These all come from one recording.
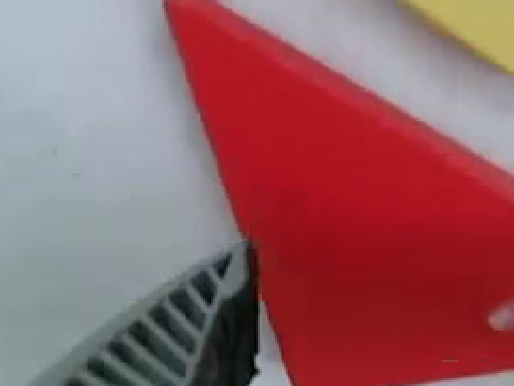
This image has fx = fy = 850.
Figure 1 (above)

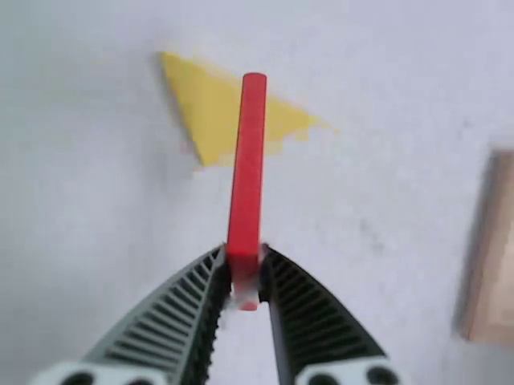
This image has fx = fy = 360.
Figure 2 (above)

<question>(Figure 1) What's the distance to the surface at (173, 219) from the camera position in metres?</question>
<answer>0.133 m</answer>
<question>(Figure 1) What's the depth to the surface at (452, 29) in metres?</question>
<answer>0.108 m</answer>
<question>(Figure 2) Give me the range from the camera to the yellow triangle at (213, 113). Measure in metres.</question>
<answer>0.187 m</answer>
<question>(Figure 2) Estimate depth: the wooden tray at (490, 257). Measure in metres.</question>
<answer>0.205 m</answer>
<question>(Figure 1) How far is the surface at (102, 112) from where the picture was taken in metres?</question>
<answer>0.126 m</answer>
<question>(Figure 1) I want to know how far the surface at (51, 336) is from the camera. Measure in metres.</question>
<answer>0.147 m</answer>
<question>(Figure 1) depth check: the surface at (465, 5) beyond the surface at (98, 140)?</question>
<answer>No</answer>
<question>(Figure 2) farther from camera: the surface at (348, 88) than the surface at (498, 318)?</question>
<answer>No</answer>
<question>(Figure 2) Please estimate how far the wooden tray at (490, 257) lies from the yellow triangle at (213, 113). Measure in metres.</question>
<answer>0.172 m</answer>
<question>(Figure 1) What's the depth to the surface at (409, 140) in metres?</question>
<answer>0.117 m</answer>
